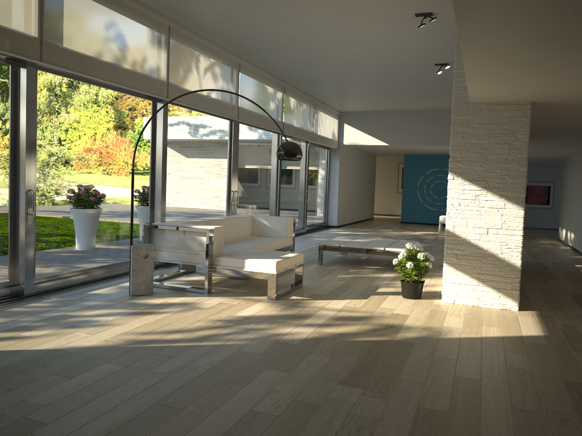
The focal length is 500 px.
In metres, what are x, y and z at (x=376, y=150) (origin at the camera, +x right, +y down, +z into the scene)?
(2.52, -1.79, 14.86)

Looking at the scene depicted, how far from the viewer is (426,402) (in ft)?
8.63

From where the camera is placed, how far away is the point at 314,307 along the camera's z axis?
4560 mm

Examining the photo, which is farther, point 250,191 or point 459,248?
point 250,191

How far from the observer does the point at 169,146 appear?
6346 millimetres

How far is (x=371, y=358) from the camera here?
129 inches

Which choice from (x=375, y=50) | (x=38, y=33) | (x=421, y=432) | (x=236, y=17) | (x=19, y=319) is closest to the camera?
(x=421, y=432)

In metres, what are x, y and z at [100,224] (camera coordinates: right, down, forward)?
(-2.04, 0.14, 5.40)

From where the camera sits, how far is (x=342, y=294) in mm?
5153

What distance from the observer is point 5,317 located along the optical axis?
3886 mm

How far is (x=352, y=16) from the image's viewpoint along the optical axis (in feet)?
18.8

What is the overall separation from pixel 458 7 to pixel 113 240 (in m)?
4.47

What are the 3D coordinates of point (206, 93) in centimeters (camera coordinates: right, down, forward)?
(-117, -163, 696)

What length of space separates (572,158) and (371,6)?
7695 mm

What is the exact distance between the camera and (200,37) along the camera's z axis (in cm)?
669

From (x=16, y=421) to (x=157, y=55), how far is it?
4597 millimetres

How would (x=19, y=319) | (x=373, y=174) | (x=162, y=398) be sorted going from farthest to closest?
(x=373, y=174), (x=19, y=319), (x=162, y=398)

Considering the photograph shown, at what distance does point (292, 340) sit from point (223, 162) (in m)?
4.52

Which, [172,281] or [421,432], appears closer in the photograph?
[421,432]

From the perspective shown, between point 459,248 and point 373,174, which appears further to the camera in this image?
point 373,174

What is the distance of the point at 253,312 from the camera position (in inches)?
170

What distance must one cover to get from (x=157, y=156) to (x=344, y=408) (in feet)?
14.6

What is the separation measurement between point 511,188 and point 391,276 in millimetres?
2104
